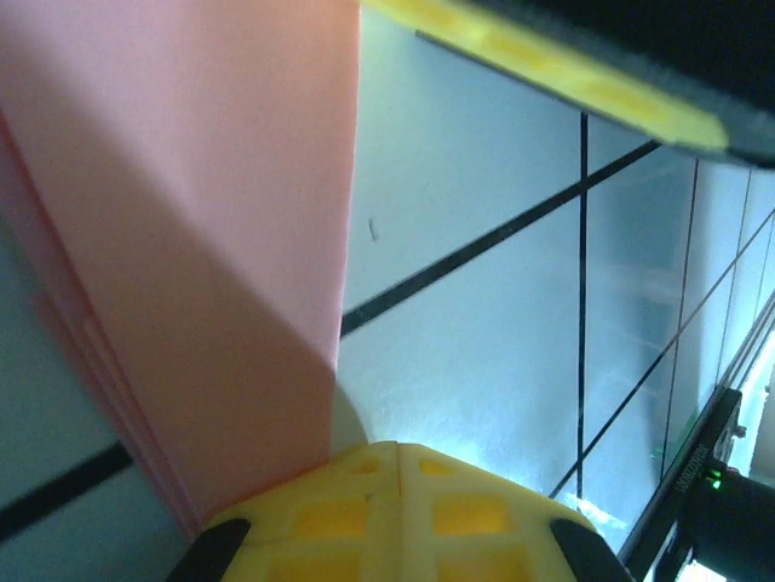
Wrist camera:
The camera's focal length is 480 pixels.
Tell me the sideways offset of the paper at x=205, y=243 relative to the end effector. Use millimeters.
left: 24
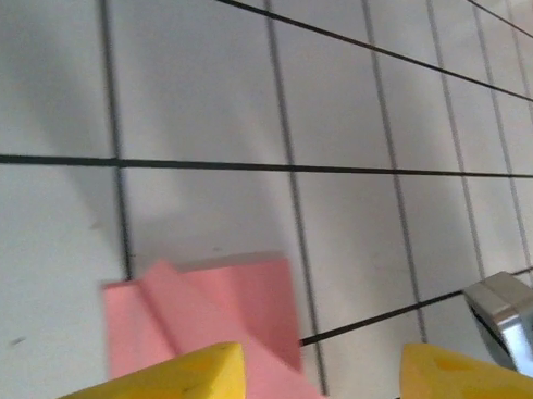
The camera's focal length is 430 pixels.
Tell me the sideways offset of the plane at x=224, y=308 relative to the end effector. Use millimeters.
left: 46
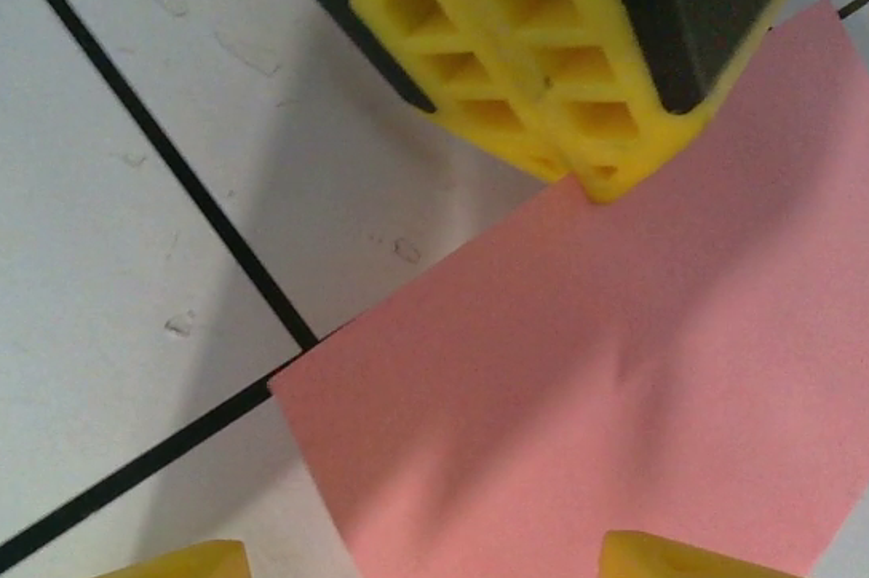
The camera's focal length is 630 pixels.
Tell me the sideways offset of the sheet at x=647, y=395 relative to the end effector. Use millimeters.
right: 47
